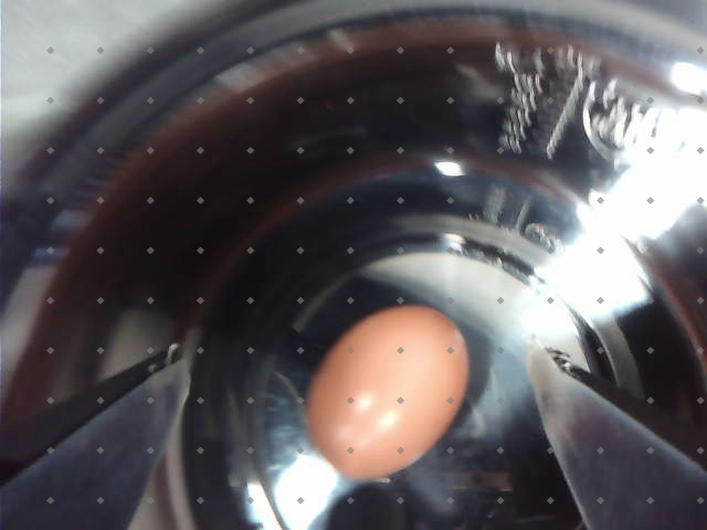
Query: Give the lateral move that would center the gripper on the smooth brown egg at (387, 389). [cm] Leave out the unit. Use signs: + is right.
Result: 0.7
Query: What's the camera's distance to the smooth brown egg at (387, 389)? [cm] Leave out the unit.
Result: 14.0
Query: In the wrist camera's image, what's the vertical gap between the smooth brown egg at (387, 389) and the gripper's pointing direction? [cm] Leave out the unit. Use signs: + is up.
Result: -1.1
